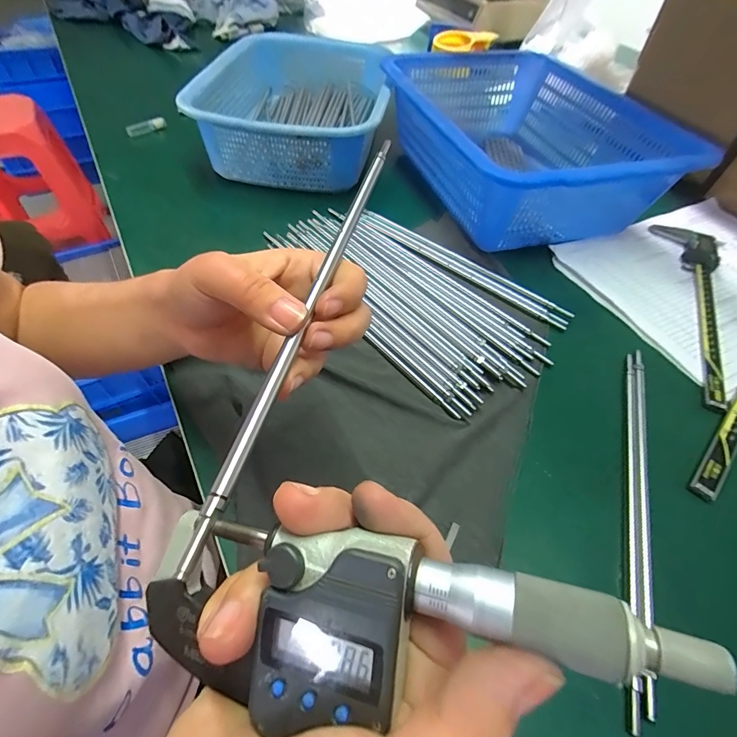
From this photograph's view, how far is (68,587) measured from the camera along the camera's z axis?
0.163 m

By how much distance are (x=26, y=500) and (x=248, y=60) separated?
0.700m

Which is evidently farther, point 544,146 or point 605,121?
point 544,146

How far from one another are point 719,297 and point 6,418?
0.607 metres

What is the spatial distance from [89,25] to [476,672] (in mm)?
1195

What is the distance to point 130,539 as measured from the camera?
0.781ft

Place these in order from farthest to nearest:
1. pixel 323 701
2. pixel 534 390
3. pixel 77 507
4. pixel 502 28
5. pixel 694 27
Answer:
pixel 502 28 → pixel 694 27 → pixel 534 390 → pixel 77 507 → pixel 323 701

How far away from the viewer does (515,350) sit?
36.7 cm

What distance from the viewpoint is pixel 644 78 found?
565 millimetres

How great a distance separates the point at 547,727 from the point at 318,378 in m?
0.258

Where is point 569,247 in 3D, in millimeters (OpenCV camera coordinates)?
(239, -144, 474)

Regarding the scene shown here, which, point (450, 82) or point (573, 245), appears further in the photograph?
point (450, 82)

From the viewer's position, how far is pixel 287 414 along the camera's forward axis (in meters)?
0.312

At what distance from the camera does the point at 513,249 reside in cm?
46.6

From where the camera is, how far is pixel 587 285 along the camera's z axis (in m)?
0.427

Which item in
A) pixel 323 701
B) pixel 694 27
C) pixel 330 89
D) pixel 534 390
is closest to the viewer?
pixel 323 701

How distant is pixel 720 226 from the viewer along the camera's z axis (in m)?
0.509

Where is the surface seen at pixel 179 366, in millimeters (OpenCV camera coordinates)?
(-162, -2, 327)

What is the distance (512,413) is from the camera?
1.080 feet

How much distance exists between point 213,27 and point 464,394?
965mm

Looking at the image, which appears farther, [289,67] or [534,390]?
[289,67]

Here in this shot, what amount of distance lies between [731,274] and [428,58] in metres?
0.471

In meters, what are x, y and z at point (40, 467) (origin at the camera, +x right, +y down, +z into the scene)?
(-0.152, 0.046, 0.175)
